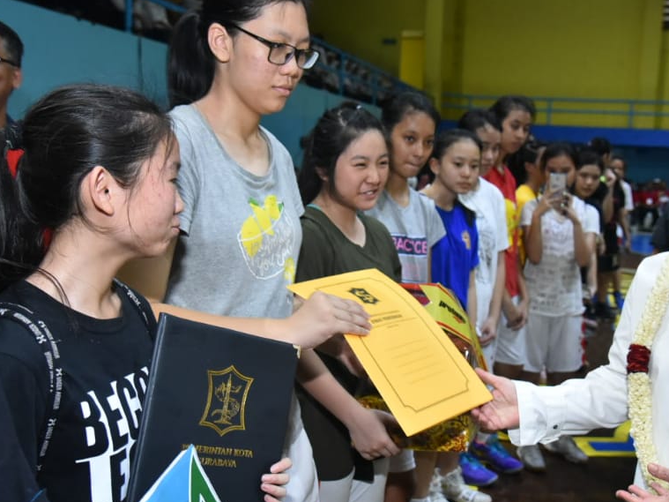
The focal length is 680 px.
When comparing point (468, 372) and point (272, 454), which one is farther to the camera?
point (468, 372)

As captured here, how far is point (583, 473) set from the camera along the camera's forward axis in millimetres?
3527

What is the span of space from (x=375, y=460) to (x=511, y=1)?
44.4 ft

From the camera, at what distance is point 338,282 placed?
60.1 inches

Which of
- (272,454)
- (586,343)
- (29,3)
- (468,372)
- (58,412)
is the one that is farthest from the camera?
(586,343)

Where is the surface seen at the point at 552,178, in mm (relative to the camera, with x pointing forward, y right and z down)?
(3741, 1218, -404)

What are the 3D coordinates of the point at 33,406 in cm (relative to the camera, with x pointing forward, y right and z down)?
(92, -39, 20)

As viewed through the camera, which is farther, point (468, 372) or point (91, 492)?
point (468, 372)

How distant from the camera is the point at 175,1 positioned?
352 inches

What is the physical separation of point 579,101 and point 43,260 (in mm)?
13635

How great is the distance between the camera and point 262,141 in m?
1.60

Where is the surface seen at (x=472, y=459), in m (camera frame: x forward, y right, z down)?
(3.49, 0.71, 1.08)

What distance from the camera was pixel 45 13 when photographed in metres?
4.36

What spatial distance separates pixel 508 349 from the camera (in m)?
3.74

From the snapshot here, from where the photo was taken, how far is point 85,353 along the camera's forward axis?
103cm

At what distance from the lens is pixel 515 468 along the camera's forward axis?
3493 mm

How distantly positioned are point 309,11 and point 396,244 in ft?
3.69

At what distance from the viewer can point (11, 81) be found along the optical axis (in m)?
2.30

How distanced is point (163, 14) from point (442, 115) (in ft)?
24.5

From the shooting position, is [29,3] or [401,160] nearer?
[401,160]

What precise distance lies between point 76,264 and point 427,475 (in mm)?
2041

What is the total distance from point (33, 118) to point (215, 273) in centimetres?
44

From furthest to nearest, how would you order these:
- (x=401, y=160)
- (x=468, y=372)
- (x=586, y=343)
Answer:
(x=586, y=343) > (x=401, y=160) > (x=468, y=372)
